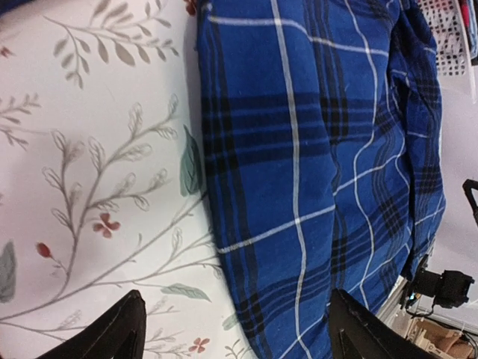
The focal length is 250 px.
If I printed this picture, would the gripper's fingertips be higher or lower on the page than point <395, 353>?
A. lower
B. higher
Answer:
B
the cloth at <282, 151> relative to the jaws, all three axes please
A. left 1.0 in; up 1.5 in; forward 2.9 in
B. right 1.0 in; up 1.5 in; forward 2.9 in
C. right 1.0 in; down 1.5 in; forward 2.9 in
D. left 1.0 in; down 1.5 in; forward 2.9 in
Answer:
B
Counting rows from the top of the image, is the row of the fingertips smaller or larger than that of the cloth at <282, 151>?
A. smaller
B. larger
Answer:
B
